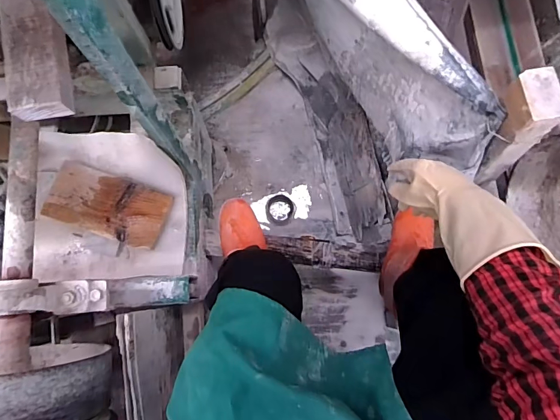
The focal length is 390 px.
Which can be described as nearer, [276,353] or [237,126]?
[276,353]

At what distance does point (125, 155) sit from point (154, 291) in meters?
0.302

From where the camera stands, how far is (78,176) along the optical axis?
2.535 feet

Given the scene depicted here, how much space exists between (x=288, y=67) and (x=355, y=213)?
0.510 metres

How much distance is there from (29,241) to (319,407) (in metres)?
0.478

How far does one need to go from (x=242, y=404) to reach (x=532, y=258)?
33.7cm

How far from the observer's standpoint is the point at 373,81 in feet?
2.877

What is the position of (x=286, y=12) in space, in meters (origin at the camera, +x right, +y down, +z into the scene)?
(0.019, -0.618, 1.216)

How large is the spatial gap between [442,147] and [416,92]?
0.125 metres

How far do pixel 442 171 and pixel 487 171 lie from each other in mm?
246

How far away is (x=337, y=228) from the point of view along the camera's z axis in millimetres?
1190

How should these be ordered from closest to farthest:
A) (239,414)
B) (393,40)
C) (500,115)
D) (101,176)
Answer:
(239,414) < (500,115) < (393,40) < (101,176)

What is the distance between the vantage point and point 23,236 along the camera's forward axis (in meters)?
0.572

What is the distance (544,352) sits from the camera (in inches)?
11.96

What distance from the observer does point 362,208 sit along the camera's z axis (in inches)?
44.00

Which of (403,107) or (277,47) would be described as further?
(277,47)

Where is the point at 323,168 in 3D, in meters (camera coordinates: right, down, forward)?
(0.138, -0.131, 1.236)

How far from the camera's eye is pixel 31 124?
61.0cm

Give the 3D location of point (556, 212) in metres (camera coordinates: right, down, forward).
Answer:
(0.513, 0.004, 0.719)

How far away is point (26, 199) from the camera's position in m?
0.583

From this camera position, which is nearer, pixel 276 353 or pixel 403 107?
pixel 276 353

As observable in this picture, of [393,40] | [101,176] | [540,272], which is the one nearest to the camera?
[540,272]

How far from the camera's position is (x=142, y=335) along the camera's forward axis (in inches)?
24.74
